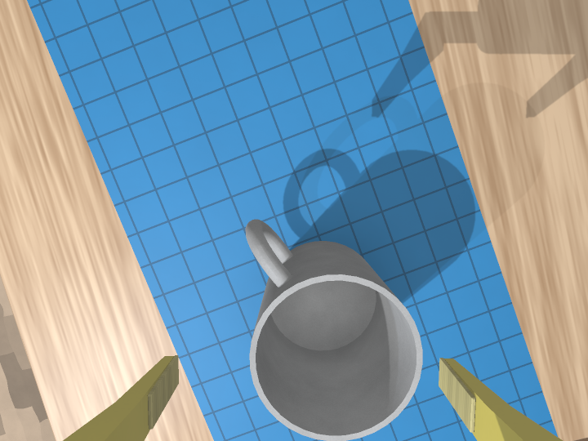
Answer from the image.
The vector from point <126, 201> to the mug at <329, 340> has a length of 18.4 cm.
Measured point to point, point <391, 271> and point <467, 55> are 16.6 cm apart.
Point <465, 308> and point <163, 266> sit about 23.0 cm from each other.
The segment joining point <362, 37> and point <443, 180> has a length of 11.9 cm.
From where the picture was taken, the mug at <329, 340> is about 32.8 cm away.
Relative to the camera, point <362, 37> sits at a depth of 31.1 cm.
